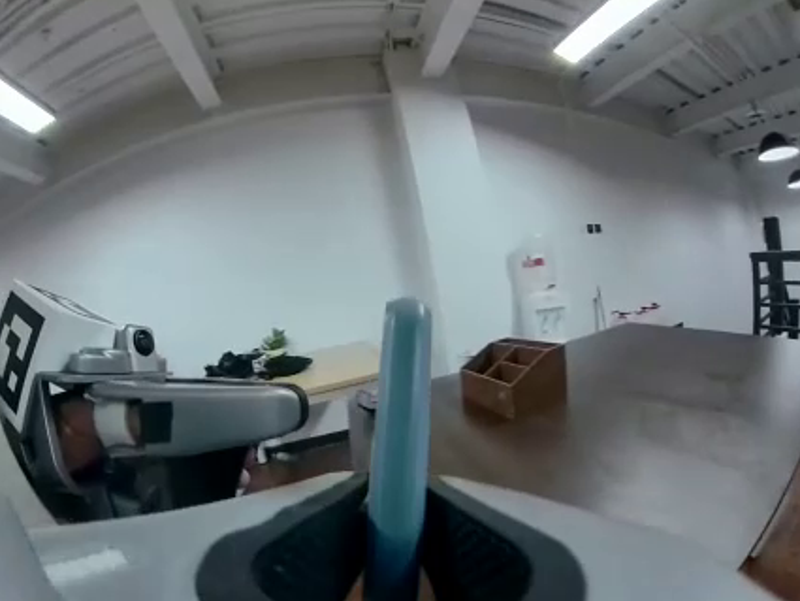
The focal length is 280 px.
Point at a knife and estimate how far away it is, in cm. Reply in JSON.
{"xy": [400, 468], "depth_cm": 8.7}
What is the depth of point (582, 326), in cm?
239.6
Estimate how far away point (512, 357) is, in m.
0.630
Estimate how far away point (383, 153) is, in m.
1.930
